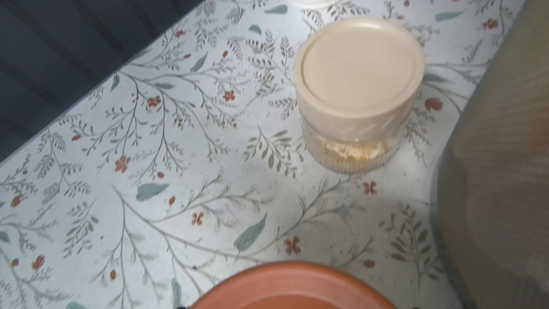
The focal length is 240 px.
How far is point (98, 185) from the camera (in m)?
0.23
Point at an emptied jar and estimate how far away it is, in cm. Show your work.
Pixel: (359, 62)
Opposite edges: (294, 72), (408, 113)
Apparent size = √((408 - 294)² + (113 - 72)²) = 121 px
Real size ≈ 7.3 cm
Depth = focal length × real size / apparent size = 240 × 7.3 / 121 = 14.5 cm
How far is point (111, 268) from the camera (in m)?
0.20
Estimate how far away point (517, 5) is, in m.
0.24
